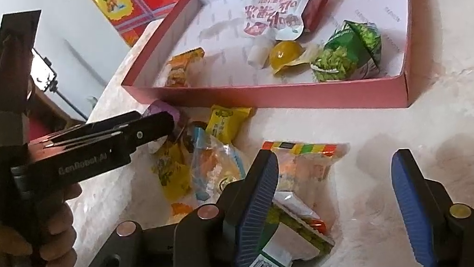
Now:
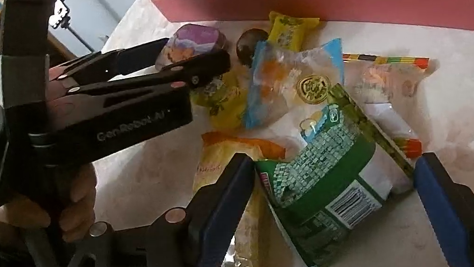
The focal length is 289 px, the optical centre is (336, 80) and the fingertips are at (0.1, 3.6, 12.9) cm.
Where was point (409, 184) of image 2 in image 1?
[315, 252]
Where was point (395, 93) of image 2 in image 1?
[302, 180]
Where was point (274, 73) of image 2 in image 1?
[209, 158]
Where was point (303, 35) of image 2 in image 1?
[237, 123]
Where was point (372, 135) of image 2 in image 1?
[279, 216]
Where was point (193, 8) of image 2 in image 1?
[156, 95]
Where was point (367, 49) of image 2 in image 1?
[289, 136]
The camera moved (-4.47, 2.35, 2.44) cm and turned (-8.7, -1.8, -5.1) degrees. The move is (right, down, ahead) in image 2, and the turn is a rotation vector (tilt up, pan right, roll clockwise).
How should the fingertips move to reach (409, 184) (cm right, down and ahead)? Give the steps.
Same point in image 1: (315, 252)
Lens distortion: too large to triangulate
Depth ~ 11.5 cm
Right of the camera ~ 3.1 cm
Down from the camera ~ 4.4 cm
From the fingertips = (right, down, depth) - fingertips = (3.1, 4.4, 11.5) - (0.1, 3.6, 12.9) = (3.0, 0.8, -1.4) cm
Between the fingers? maybe
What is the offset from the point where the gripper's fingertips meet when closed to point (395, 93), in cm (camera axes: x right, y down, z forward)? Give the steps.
Same point in image 1: (302, 180)
Lens distortion: small
Corrected for the turn = (302, 180) rotated by (8.7, 1.8, 5.1) degrees = (306, 130)
Parallax in x = 306 - 395 = -89 px
Pixels from centre = 306 - 336 = -30 px
Depth = (focal length * move right - pixels from centre * move ahead) / parallax = (289 * (-4.47) - (-30) * 2.44) / (-89) = (-1291.83 - (-73.2)) / (-89) = -1218.63 / (-89) = 13.7 cm
Right of the camera = (x - centre x) * depth / focal length = (395 - 336) * 13.7 / 289 = 2.8 cm
Down from the camera = (y - centre y) * depth / focal length = (93 - 80) * 13.7 / 289 = 0.6 cm
From the fingertips = (right, down, depth) - fingertips = (2.8, 0.6, 13.7) - (0.1, 3.6, 12.9) = (2.7, -3.0, 0.8) cm
Between the fingers? no
